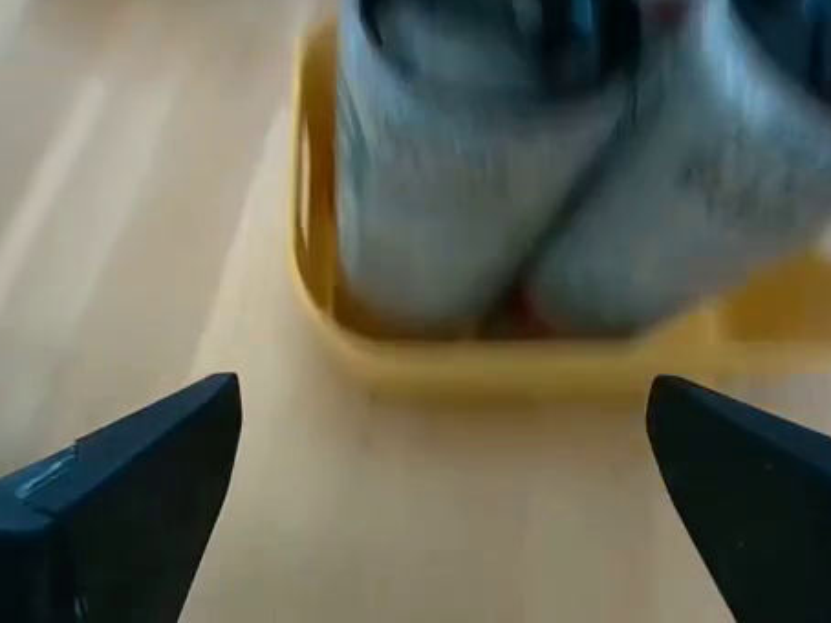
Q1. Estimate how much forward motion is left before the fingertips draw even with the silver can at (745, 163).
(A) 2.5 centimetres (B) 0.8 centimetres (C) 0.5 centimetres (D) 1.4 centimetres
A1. A

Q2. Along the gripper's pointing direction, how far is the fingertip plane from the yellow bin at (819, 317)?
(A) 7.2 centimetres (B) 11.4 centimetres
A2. B

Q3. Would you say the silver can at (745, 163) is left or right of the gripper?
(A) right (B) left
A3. A

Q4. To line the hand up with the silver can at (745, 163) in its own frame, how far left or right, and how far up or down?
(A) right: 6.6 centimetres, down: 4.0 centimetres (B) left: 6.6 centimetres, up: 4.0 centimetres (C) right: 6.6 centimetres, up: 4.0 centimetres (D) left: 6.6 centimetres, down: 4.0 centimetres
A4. C

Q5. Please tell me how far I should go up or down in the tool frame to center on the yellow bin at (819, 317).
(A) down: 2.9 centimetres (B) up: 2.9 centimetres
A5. A

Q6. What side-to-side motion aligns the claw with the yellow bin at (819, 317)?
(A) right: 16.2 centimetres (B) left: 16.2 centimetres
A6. A

